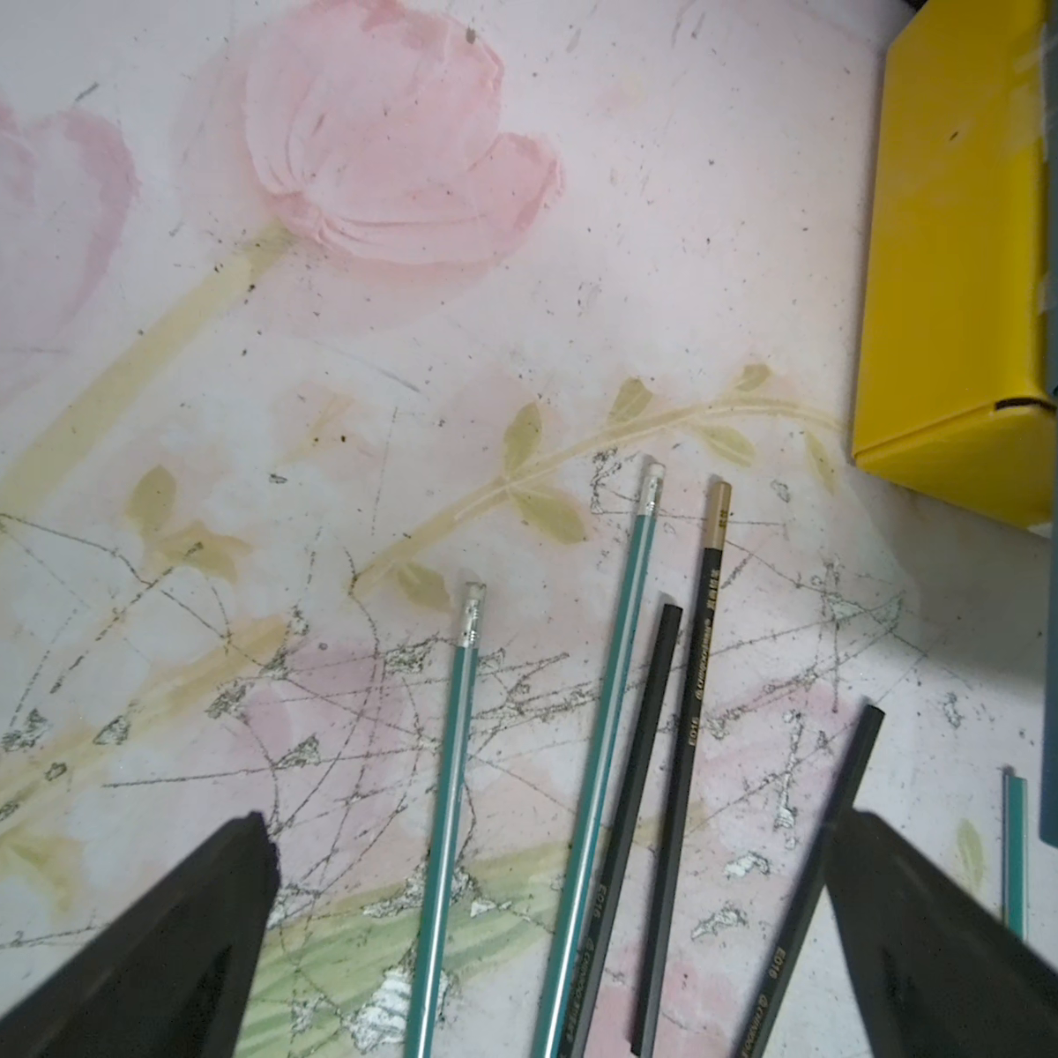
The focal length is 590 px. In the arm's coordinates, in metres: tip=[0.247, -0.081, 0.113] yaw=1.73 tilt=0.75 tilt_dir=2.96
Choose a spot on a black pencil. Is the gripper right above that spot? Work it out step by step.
Black pencil: at (771, 986)
Where the gripper would land: (460, 763)
Offset right in the image ≈ 0.108 m
Offset up in the image ≈ -0.072 m
Image right, in the arm's axes = (cos(yaw), sin(yaw)) = (cos(1.73), sin(1.73)) = (-0.159, 0.987)
Image up, in the arm's axes = (-sin(yaw), cos(yaw)) = (-0.987, -0.159)
Move = offset right × image right + offset up × image up = 0.108 × (-0.159, 0.987) + (-0.072) × (-0.987, -0.159) = (0.054, 0.118) m
New position = tip + move = (0.247, -0.081) + (0.054, 0.118) = (0.301, 0.037) m
Length of the move = √(0.054² + 0.118²) = 0.130 m
Lined up (within 0.02 m)? 0.130 ≥ 0.02, so no
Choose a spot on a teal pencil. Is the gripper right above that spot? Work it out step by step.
Teal pencil: at (572, 905)
Where the gripper would land: (460, 763)
Offset right in the image ≈ 0.037 m
Offset up in the image ≈ -0.041 m
Image right, in the arm's axes = (cos(yaw), sin(yaw)) = (cos(1.73), sin(1.73)) = (-0.159, 0.987)
Image up, in the arm's axes = (-sin(yaw), cos(yaw)) = (-0.987, -0.159)
Move = offset right × image right + offset up × image up = 0.037 × (-0.159, 0.987) + (-0.041) × (-0.987, -0.159) = (0.035, 0.043) m
New position = tip + move = (0.247, -0.081) + (0.035, 0.043) = (0.282, -0.038) m
Length of the move = √(0.035² + 0.043²) = 0.055 m
Lined up (within 0.02 m)? 0.055 ≥ 0.02, so no
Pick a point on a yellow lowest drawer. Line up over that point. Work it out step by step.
Yellow lowest drawer: at (954, 428)
Where the gripper would land: (460, 763)
Offset right in the image ≈ 0.156 m
Offset up in the image ≈ 0.101 m
Image right, in the arm's axes = (cos(yaw), sin(yaw)) = (cos(1.73), sin(1.73)) = (-0.159, 0.987)
Image up, in the arm's axes = (-sin(yaw), cos(yaw)) = (-0.987, -0.159)
Move = offset right × image right + offset up × image up = 0.156 × (-0.159, 0.987) + 0.101 × (-0.987, -0.159) = (-0.124, 0.138) m
New position = tip + move = (0.247, -0.081) + (-0.124, 0.138) = (0.123, 0.057) m
Length of the move = √((-0.124)² + 0.138²) = 0.186 m
Lined up to begin with (within 0.02 m)? 0.186 ≥ 0.02, so no
